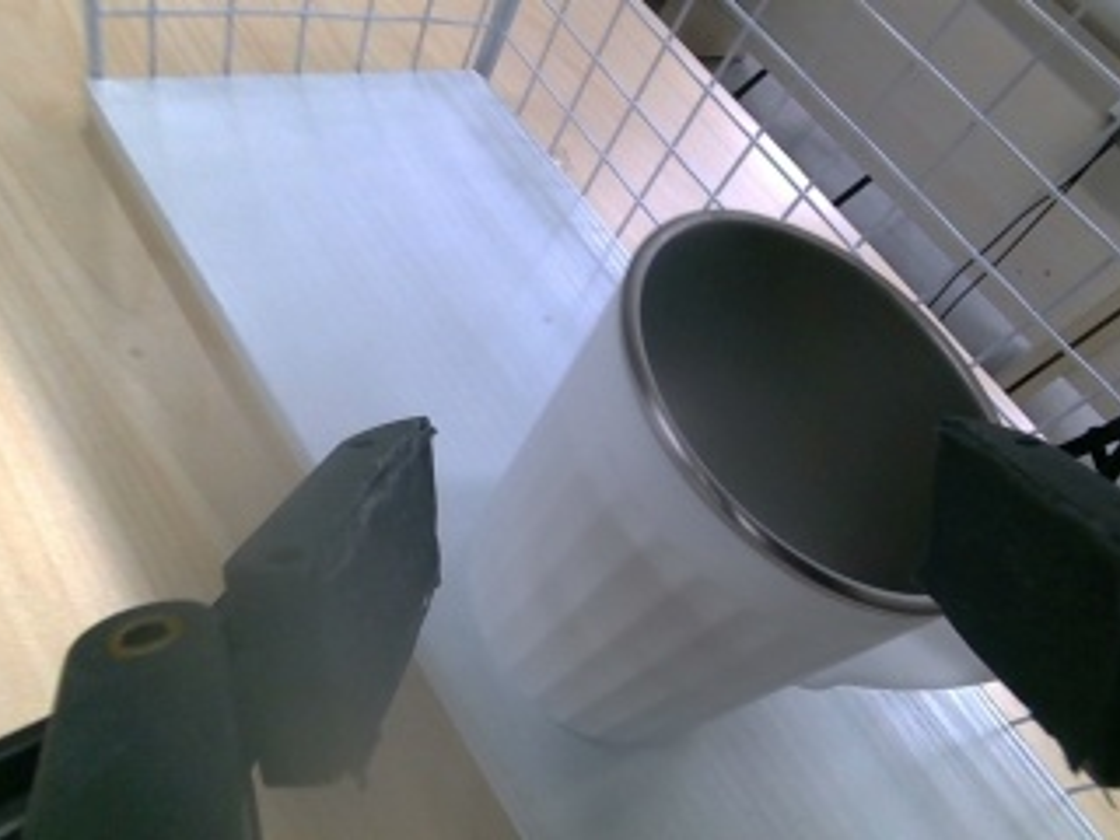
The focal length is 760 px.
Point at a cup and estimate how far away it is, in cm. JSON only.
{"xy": [701, 544], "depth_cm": 11.5}
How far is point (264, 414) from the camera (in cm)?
21.5
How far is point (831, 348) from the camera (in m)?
0.18
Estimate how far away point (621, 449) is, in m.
0.12
